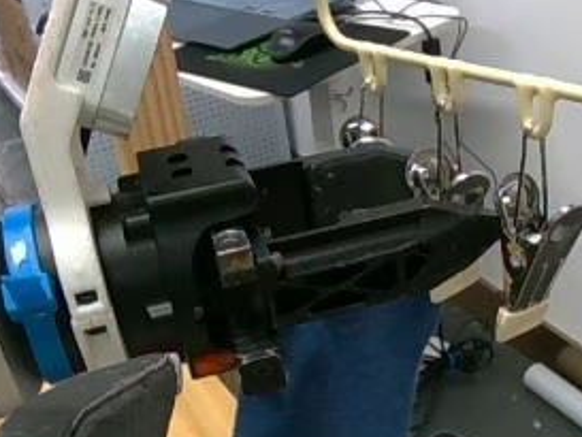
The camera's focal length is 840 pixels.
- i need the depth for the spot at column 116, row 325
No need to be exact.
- 22 cm
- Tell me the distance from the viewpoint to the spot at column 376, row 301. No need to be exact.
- 23 cm
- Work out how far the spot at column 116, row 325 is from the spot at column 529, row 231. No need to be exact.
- 11 cm
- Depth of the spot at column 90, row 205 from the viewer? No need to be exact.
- 22 cm
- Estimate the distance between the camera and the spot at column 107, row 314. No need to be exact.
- 22 cm
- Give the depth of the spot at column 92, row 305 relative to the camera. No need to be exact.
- 22 cm
